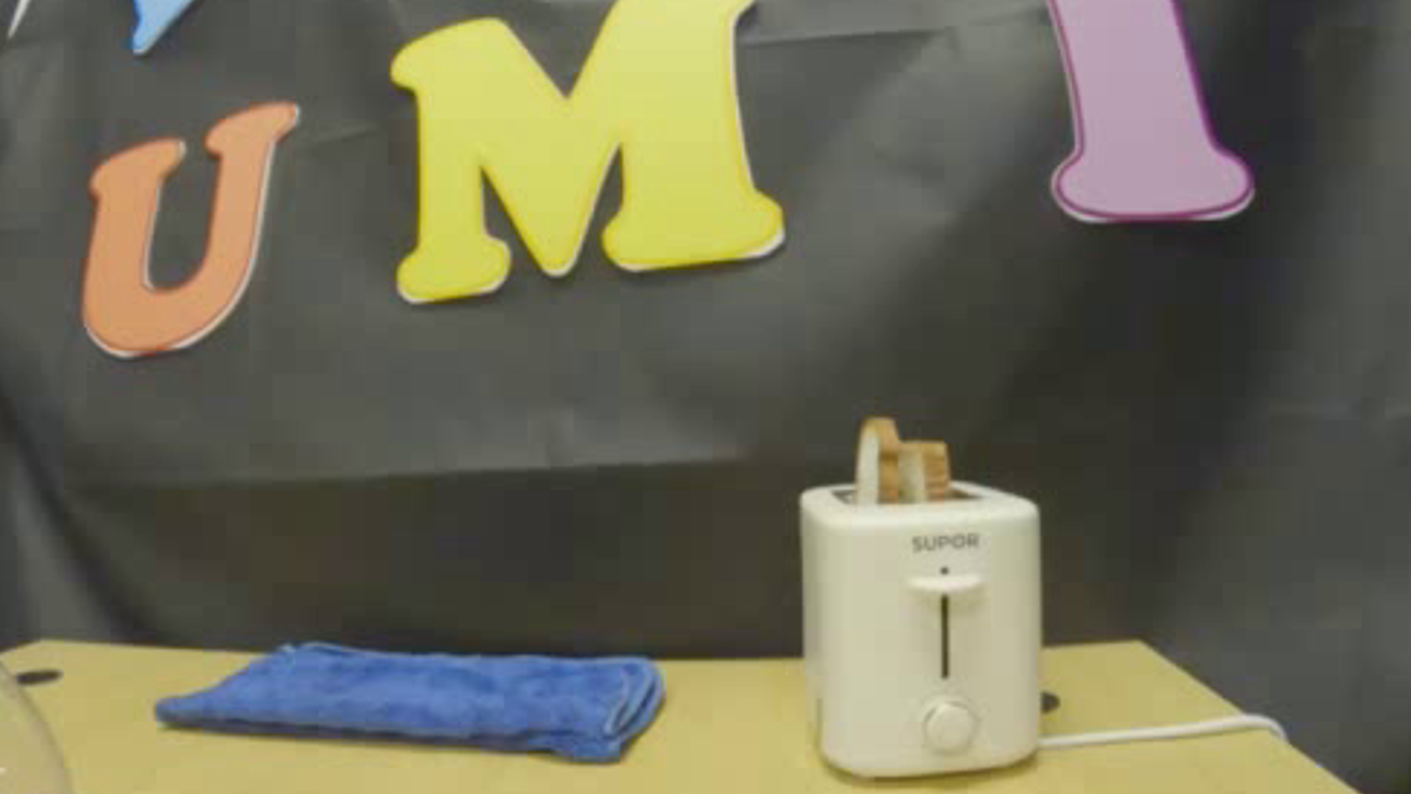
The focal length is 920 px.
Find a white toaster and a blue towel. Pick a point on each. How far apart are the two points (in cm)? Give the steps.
White toaster: pixel (917, 575), depth ~ 44.6 cm
Blue towel: pixel (517, 705), depth ~ 57.7 cm
Offset in the image plane ~ 24.3 cm
Depth offset = 57.7 - 44.6 = 13.1 cm
Total distance = sqrt(offset in the image plane**2 + depth offset**2) = sqrt(24.3**2 + 13.1**2) = 27.6 cm
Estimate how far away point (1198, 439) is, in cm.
58.9
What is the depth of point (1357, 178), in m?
0.489
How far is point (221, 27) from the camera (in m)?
0.843
